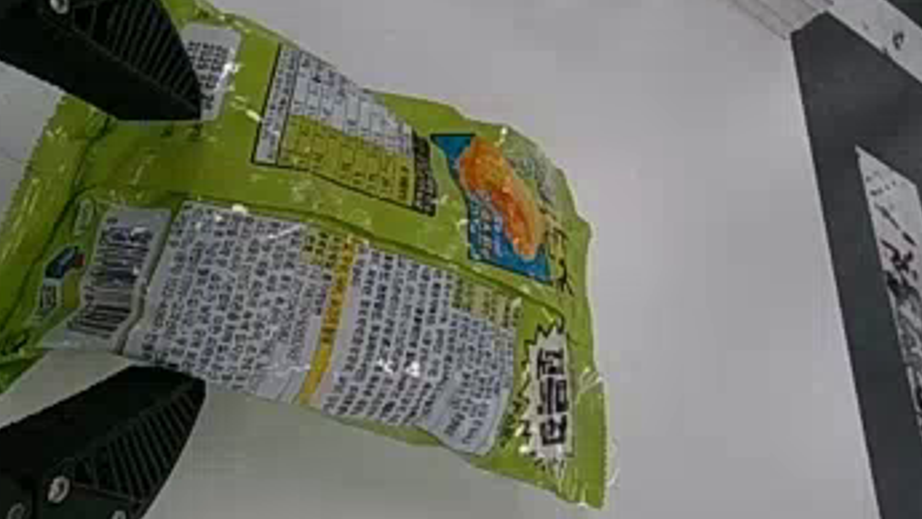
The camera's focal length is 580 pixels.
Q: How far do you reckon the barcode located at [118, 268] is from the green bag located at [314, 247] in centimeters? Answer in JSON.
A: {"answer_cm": 6}
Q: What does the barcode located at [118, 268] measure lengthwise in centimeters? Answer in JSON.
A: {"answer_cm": 3}
